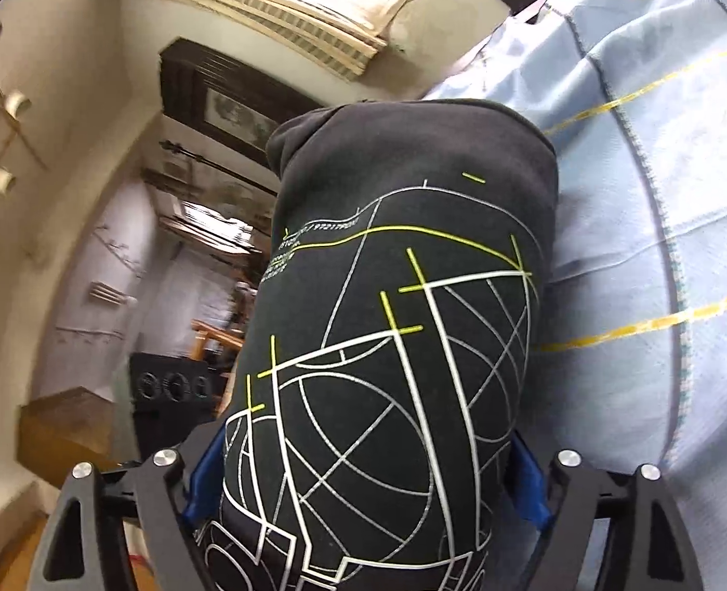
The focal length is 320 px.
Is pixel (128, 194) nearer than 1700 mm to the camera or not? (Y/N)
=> N
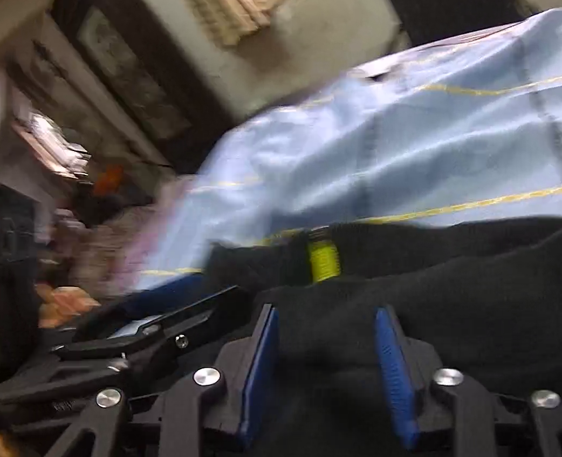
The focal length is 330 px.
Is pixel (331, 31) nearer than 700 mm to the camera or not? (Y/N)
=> N
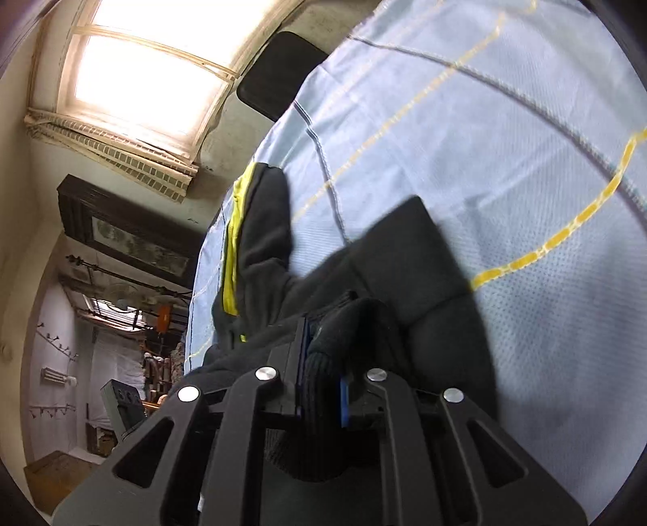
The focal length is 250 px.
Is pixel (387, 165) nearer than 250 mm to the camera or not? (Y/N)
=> Y
